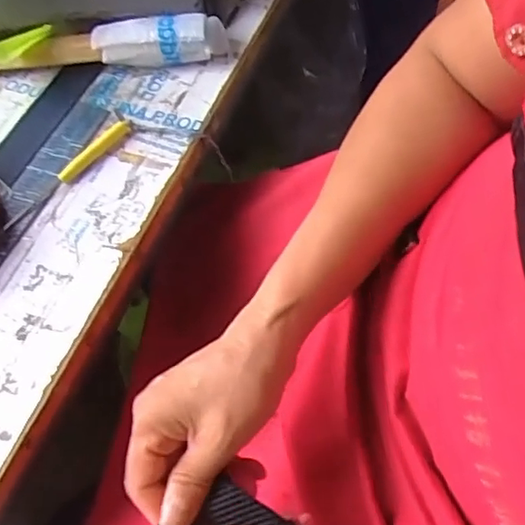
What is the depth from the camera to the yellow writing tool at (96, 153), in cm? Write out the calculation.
Opposite edges: (58, 179), (130, 123)
True size across the view ≈ 7.9 cm
Size in the image = √((130 − 58)² + (179 − 123)²) = 91 px
Focal length ≈ 550 px
Depth = focal length × true size / size in the image = 550 × 7.9 / 91 = 47.7 cm
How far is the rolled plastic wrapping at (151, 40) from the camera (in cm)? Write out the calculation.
Opposite edges: (92, 48), (226, 32)
True size across the view ≈ 12.8 cm
Size in the image = √((226 − 92)² + (48 − 32)²) = 135 px
Depth = focal length × true size / size in the image = 550 × 12.8 / 135 = 52.1 cm
